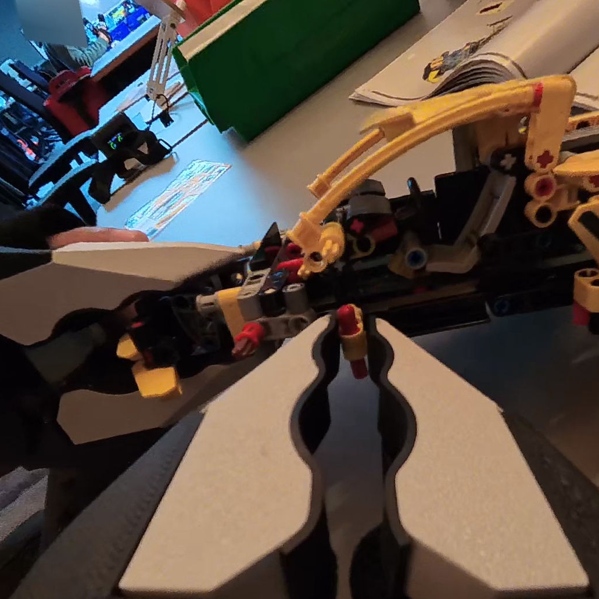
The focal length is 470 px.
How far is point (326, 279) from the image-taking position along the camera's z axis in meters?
0.155

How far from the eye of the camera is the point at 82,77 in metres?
2.984

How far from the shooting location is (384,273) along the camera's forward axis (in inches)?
6.16

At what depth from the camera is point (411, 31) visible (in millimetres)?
574

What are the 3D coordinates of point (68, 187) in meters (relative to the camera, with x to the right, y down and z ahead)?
(-0.422, -0.197, 0.996)

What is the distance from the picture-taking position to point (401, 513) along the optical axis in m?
0.068

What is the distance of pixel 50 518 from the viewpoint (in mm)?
257

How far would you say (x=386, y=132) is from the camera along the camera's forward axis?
0.475 ft

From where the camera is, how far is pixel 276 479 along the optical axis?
0.077 metres

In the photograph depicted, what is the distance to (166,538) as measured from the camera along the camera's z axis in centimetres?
6.9
